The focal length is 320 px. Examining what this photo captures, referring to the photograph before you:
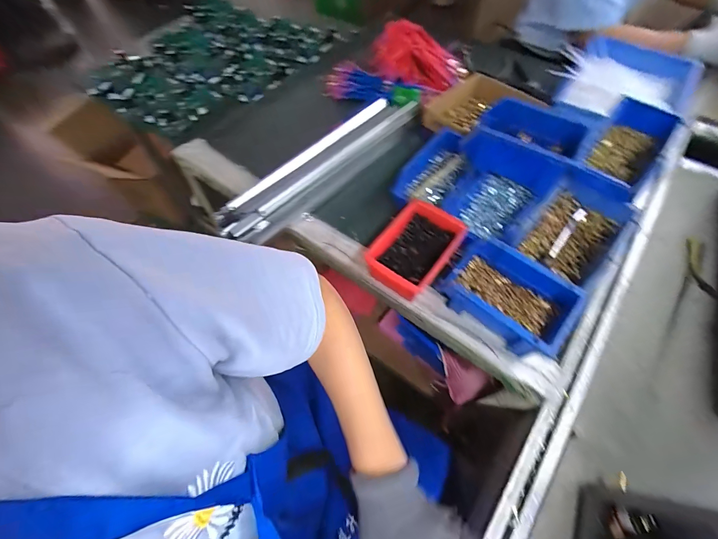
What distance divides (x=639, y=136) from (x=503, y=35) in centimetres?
77.5

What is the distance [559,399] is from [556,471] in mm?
86

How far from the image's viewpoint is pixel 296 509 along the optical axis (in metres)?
0.40

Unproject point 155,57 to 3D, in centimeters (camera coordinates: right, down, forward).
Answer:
(-58.7, -61.1, 91.6)

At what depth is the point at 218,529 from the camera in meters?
0.20

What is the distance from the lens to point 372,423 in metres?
0.33

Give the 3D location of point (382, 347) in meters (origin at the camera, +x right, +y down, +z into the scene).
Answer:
(0.064, 0.212, 0.859)

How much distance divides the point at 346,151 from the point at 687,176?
2.275 feet

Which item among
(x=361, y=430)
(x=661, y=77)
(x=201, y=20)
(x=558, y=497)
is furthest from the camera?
(x=201, y=20)

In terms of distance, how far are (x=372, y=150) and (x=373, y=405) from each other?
461 mm

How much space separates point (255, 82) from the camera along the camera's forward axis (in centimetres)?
86.0

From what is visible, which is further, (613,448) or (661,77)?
(661,77)

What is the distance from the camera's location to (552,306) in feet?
1.42

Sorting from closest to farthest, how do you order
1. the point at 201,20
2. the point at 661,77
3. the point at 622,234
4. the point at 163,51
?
the point at 622,234 < the point at 661,77 < the point at 163,51 < the point at 201,20

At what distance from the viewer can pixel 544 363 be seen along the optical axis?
1.429 feet

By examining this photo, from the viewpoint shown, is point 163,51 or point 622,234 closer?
point 622,234

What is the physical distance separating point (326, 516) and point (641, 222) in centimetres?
71.5

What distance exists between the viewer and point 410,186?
0.56 metres

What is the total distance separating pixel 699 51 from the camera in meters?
0.74

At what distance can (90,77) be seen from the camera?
2.838ft

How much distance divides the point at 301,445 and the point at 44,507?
0.34m

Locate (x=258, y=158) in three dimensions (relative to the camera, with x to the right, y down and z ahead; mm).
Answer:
(-241, -266, 757)
